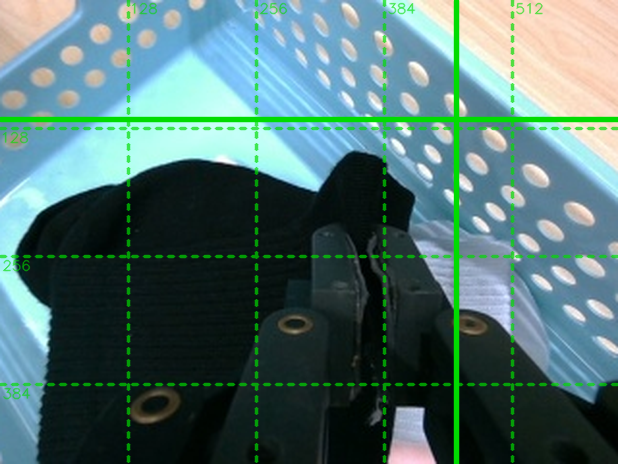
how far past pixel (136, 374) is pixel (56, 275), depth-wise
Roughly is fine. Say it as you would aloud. Three centimetres
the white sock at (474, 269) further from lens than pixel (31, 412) No
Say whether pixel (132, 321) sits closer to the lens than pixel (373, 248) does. No
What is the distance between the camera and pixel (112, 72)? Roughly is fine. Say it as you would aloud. Twenty centimetres
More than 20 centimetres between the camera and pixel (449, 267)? No
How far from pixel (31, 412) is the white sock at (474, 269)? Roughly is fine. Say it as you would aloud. Nineteen centimetres
